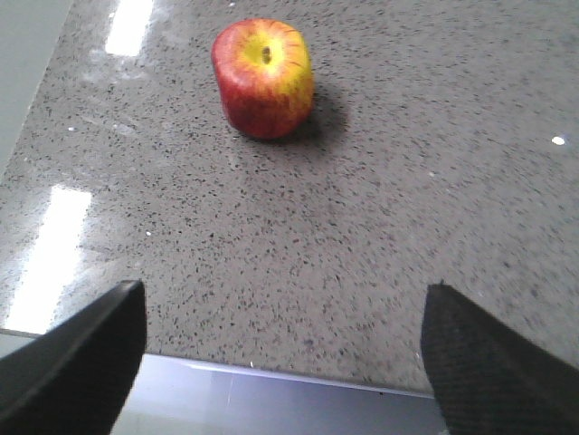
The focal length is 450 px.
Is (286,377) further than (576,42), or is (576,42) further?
(576,42)

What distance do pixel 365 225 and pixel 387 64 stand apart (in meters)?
0.142

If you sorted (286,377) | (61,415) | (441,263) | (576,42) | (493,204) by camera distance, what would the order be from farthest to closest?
1. (576,42)
2. (493,204)
3. (441,263)
4. (286,377)
5. (61,415)

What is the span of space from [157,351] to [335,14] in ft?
0.969

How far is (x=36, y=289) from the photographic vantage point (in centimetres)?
27.3

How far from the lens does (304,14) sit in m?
0.375

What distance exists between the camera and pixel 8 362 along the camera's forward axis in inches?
3.19

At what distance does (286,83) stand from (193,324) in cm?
15.6

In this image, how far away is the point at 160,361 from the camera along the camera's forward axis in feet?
0.860

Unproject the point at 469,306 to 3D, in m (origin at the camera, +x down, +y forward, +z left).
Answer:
(0.024, 0.102, -0.041)

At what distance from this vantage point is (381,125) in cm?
33.5

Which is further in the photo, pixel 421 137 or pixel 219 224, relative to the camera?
pixel 421 137

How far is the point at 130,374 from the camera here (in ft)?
0.347

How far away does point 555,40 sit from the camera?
0.381m

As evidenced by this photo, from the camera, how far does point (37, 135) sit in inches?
12.42

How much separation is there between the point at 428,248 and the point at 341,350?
90 millimetres

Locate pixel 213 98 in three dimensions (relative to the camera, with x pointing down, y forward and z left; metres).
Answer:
(-0.079, 0.336, 0.057)

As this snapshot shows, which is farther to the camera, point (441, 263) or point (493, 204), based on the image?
point (493, 204)

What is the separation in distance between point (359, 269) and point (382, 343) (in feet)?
0.152

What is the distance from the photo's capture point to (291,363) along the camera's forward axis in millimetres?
263

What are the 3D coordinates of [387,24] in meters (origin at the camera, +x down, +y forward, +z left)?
(-0.150, 0.377, -0.082)

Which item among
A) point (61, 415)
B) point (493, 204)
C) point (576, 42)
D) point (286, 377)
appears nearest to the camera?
point (61, 415)
